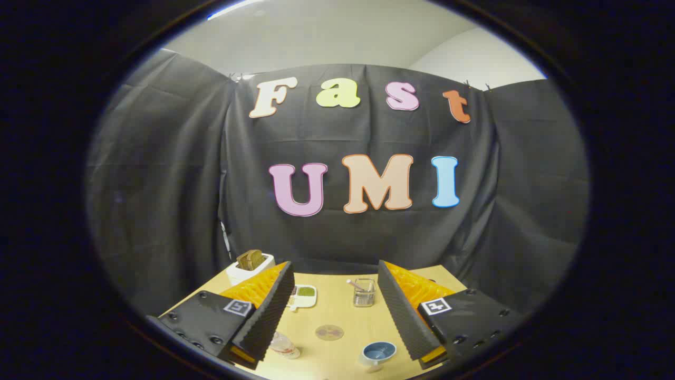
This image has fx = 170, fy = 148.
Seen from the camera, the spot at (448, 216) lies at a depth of 823 mm.
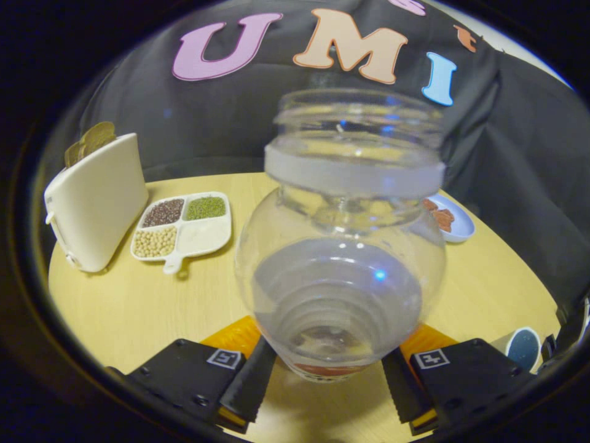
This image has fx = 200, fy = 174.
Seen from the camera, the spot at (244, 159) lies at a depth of 546 mm.
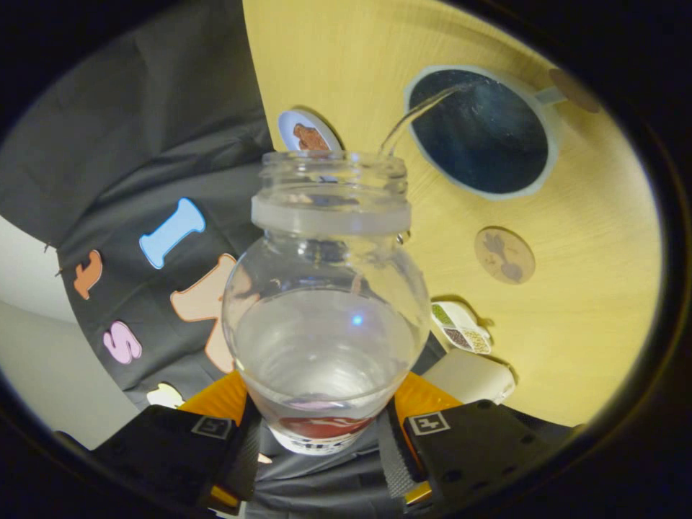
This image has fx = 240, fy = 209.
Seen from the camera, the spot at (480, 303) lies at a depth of 319 mm.
